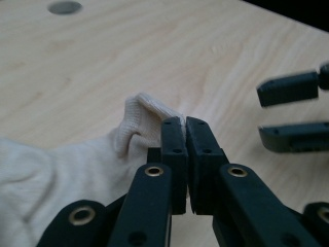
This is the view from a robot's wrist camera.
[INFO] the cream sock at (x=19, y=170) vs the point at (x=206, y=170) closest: The point at (x=206, y=170)
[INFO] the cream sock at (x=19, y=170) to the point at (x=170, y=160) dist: 14.1 cm
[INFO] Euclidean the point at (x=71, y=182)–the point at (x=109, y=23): 25.3 cm
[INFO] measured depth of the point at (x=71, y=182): 16.6 cm
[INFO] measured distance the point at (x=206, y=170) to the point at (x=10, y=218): 13.1 cm
